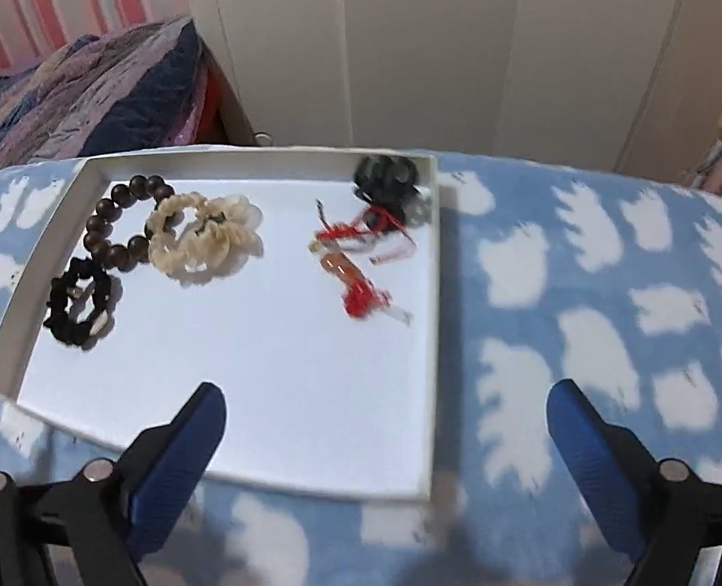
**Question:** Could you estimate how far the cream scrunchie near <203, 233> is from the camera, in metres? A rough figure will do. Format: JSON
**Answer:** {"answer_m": 0.28}

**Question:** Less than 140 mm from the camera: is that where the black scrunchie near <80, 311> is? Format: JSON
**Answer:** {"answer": false}

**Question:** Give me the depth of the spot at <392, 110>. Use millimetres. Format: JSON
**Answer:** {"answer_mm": 1057}

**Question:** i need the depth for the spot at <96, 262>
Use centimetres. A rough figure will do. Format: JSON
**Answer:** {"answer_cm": 28}

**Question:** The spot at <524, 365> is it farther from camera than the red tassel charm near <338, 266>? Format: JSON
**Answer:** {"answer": false}

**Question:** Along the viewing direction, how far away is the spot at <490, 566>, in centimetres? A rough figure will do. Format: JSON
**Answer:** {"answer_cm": 19}

